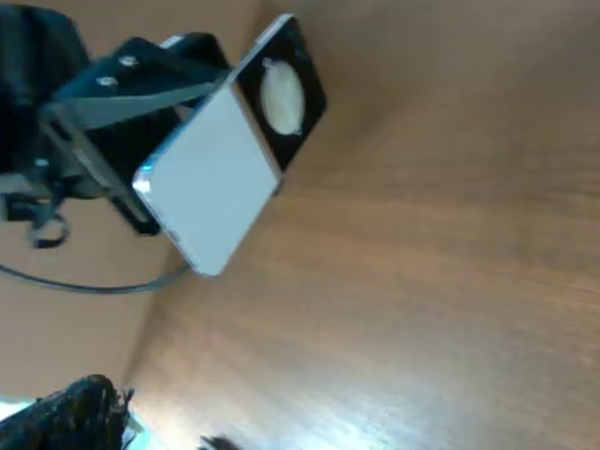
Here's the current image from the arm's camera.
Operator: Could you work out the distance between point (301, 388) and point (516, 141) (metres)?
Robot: Approximately 0.338 m.
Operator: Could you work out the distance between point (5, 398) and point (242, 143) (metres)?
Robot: Approximately 0.809 m.
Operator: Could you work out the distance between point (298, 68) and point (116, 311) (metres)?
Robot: Approximately 0.746 m.
